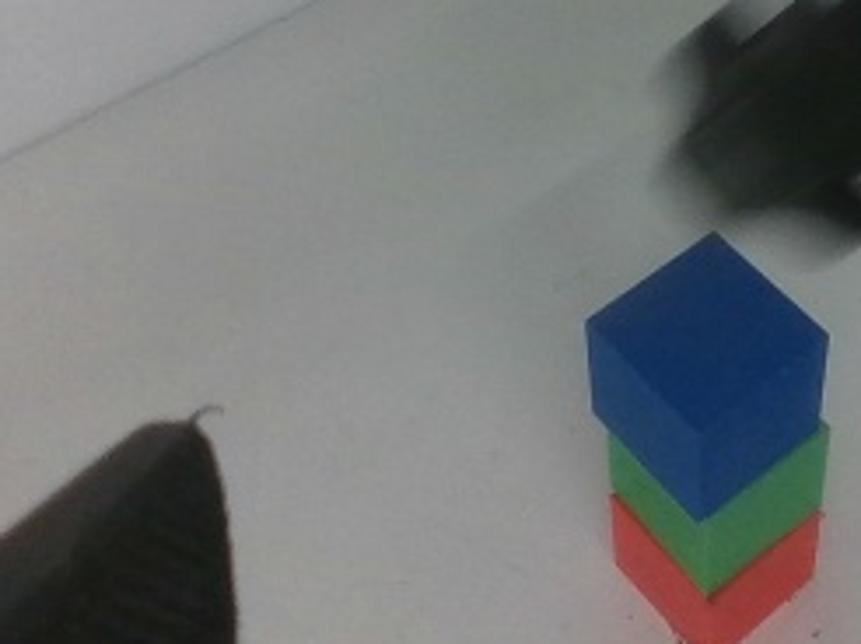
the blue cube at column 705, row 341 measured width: 0.064 m.
